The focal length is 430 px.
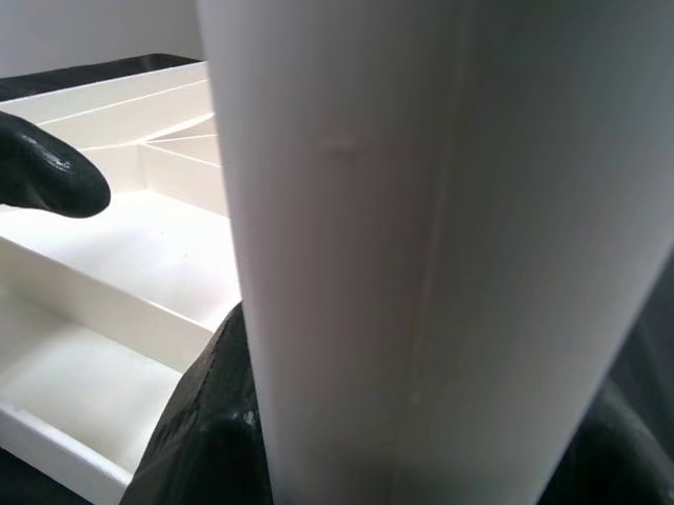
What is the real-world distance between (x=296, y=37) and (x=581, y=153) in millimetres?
30

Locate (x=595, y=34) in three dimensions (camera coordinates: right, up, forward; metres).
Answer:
(0.023, 0.019, 0.038)

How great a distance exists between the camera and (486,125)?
4.0cm

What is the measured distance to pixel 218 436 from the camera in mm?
56

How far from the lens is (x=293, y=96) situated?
0.148 ft

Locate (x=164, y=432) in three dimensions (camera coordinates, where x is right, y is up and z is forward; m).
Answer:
(-0.025, -0.027, 0.061)

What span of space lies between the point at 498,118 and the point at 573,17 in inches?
0.40

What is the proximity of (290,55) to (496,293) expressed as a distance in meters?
0.034

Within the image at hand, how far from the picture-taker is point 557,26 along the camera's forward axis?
3.7cm

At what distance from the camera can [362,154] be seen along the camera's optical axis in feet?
0.143

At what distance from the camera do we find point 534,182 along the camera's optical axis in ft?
0.137

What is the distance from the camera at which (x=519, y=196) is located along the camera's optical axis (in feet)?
0.139

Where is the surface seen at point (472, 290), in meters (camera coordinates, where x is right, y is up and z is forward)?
(0.015, -0.005, 0.047)

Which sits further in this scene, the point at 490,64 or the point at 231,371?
the point at 231,371

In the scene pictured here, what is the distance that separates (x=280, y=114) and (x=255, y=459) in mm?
46

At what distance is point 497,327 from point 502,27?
3.1cm

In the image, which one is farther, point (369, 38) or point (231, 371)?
point (231, 371)

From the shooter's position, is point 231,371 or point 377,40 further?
point 231,371

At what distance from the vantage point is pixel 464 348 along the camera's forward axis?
5.1 cm

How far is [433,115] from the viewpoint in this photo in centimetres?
4.1
